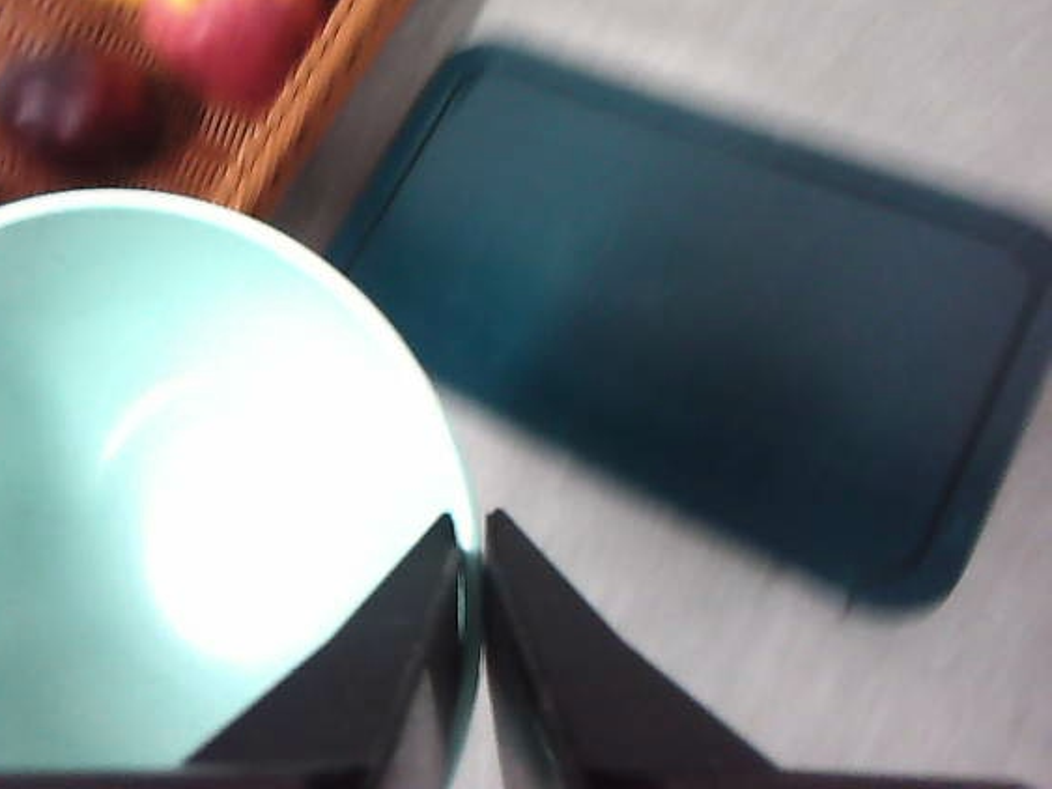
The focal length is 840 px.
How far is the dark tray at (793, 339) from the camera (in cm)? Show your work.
Actual size ~ 26.4 cm
Edge pixels: (382, 167), (1014, 443)
Apparent size = sqrt((1014 - 382)**2 + (443 - 167)**2) = 690 px
Depth = focal length * actual size / apparent size = 840 * 26.4 / 690 = 32.1 cm
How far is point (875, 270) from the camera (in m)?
0.32
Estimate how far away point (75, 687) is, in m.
0.17
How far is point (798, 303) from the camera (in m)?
0.32
